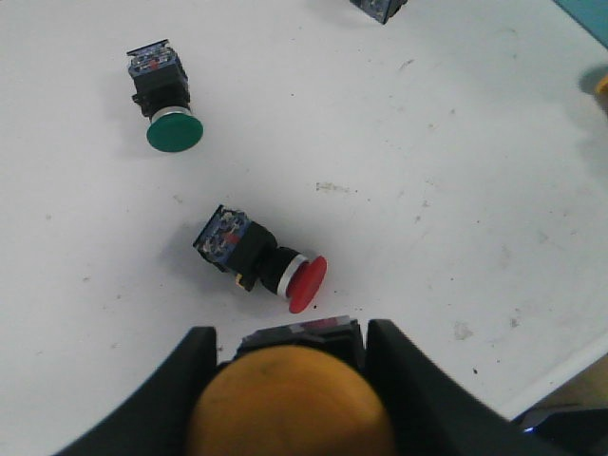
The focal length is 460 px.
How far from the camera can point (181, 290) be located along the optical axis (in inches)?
12.31

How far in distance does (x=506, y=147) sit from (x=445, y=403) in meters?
0.306

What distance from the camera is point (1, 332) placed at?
12.09 inches

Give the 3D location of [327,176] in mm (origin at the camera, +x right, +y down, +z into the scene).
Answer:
(17, -22, 338)

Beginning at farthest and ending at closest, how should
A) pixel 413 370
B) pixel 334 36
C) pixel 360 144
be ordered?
pixel 334 36 → pixel 360 144 → pixel 413 370

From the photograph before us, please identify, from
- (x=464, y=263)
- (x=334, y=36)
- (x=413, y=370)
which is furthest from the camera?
(x=334, y=36)

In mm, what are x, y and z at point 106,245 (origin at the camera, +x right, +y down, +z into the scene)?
(-137, 27, 326)

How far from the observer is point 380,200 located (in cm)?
32.9

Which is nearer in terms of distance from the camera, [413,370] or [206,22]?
[413,370]

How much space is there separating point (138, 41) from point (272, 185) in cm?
17.1

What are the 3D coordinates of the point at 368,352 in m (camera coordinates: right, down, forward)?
(0.014, 0.033, 0.105)

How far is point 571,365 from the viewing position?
11.37 inches

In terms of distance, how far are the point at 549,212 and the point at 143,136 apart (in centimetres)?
29.6

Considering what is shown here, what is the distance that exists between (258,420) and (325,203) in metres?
0.262

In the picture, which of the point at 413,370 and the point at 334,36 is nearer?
the point at 413,370

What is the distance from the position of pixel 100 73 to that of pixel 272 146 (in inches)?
6.05

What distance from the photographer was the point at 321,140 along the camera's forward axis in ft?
1.141

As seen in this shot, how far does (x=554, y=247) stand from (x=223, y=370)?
292mm

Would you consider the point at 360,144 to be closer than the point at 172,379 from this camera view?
No

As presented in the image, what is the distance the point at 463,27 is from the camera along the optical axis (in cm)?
37.5

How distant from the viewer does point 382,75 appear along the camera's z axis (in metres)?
0.364

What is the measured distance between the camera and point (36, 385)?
0.296 metres

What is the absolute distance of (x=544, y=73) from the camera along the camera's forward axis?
0.356 metres
